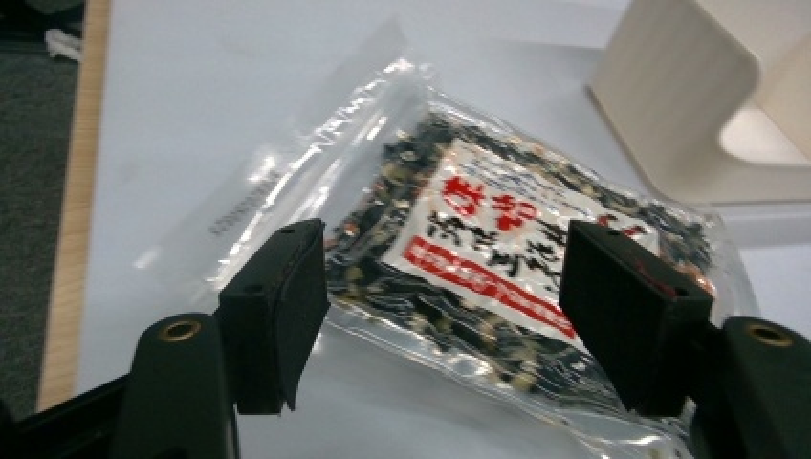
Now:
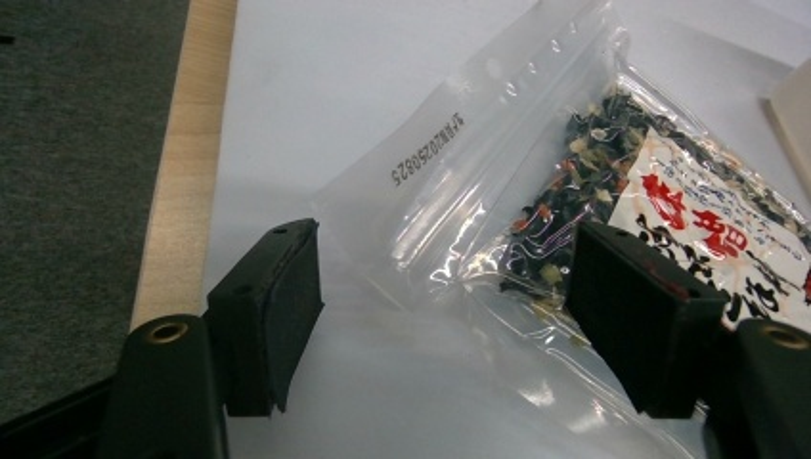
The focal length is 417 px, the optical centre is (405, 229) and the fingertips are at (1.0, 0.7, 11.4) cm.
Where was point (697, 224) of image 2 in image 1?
[493, 207]
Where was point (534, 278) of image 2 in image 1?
[337, 279]
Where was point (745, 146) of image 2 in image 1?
[567, 129]
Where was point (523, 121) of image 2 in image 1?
[338, 161]
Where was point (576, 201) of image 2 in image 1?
[379, 214]
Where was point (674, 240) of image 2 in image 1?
[462, 225]
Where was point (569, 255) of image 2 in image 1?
[370, 257]
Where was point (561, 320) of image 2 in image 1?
[359, 306]
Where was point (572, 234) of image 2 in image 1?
[373, 240]
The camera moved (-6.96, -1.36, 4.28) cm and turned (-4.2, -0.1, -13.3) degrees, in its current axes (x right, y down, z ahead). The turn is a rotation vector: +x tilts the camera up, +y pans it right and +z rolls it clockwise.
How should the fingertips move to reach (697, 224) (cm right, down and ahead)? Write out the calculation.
In image 1: (493, 207)
Lens distortion: small
With the camera's turn undone = (493, 207) rotated by (4.2, 0.1, 13.3) degrees = (500, 198)
Shift in x = 500 − 697 = -197 px
Pixels from centre = 500 − 405 = 95 px
Depth = (focal length × move right − pixels from centre × move ahead) / shift = (417 × (-6.96) − 95 × 4.28) / (-197) = (-2902.32 − 406.6) / (-197) = -3308.92 / (-197) = 16.8 cm
Right of the camera = (x − centre x) × depth / focal length = (697 − 405) × 16.8 / 417 = 11.8 cm
Down from the camera = (y − centre y) × depth / focal length = (224 − 229) × 16.8 / 417 = -0.2 cm
From the fingertips = (right, down, depth) − fingertips = (11.8, -0.2, 16.8) − (1.0, 0.7, 11.4) = (10.8, -0.9, 5.4) cm
Between the fingers? no
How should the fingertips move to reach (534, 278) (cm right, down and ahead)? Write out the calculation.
In image 1: (337, 279)
Lens distortion: small
With the camera's turn undone = (337, 279) rotated by (4.2, 0.1, 13.3) degrees = (332, 232)
Shift in x = 332 − 534 = -202 px
Pixels from centre = 332 − 405 = -73 px
Depth = (focal length × move right − pixels from centre × move ahead) / shift = (417 × (-6.96) − (-73) × 4.28) / (-202) = (-2902.32 − (-312.44)) / (-202) = -2589.88 / (-202) = 12.8 cm
Right of the camera = (x − centre x) × depth / focal length = (534 − 405) × 12.8 / 417 = 4.0 cm
Down from the camera = (y − centre y) × depth / focal length = (278 − 229) × 12.8 / 417 = 1.5 cm
From the fingertips = (right, down, depth) − fingertips = (4.0, 1.5, 12.8) − (1.0, 0.7, 11.4) = (3.0, 0.8, 1.4) cm
Between the fingers? maybe
